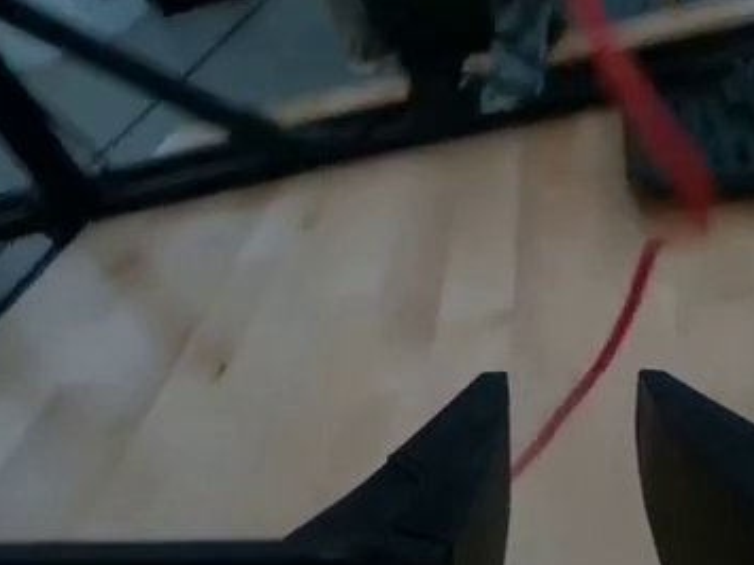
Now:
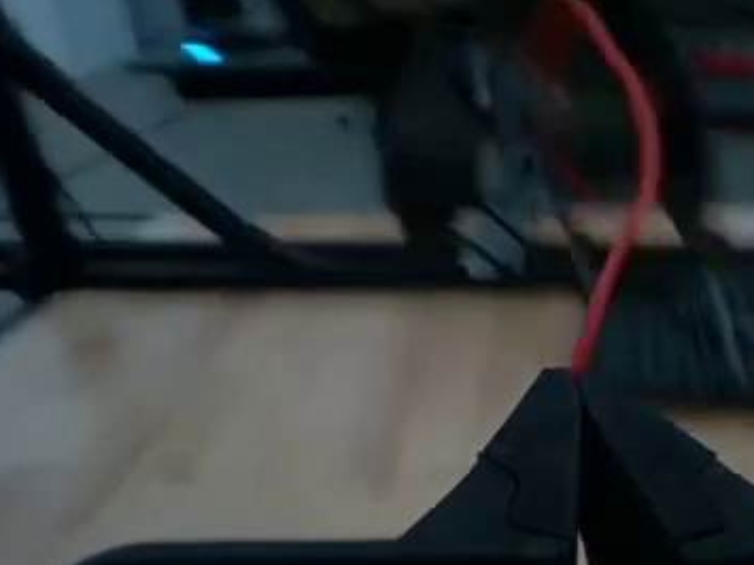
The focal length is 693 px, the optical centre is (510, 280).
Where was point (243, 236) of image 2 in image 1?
[246, 126]
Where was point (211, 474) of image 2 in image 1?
[250, 363]
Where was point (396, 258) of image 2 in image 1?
[409, 114]
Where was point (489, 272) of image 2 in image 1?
[509, 106]
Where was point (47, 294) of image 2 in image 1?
[79, 228]
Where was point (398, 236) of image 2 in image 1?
[407, 91]
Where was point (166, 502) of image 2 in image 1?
[210, 397]
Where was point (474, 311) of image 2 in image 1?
[502, 149]
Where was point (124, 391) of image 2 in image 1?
[157, 302]
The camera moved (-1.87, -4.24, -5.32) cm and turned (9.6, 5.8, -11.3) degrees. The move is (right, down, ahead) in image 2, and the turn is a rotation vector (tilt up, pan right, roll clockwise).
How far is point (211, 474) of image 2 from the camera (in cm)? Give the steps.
Match in image 1: (250, 363)
Lens distortion: small
Without the rotation = (250, 363) rotated by (-9.6, -5.8, 11.3) degrees = (133, 426)
Parallax in x = 133 - 211 = -78 px
Pixels from centre = 133 - 510 = -377 px
Depth = (focal length × move right - pixels from centre × move ahead) / parallax = (693 × (-1.87) - (-377) × (-5.32)) / (-78) = (-1295.91 - 2005.64) / (-78) = -3301.55 / (-78) = 42.3 cm
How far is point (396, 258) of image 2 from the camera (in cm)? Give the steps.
Match in image 1: (409, 114)
Lens distortion: small
Without the rotation = (409, 114) rotated by (-9.6, -5.8, 11.3) degrees = (363, 208)
Parallax in y = 208 - 258 = -50 px
Pixels from centre = 208 - 280 = -72 px
Depth = (focal length × move down - pixels from centre × move ahead) / parallax = (693 × (-4.24) - (-72) × (-5.32)) / (-50) = (-2938.32 - 383.04) / (-50) = -3321.36 / (-50) = 66.4 cm
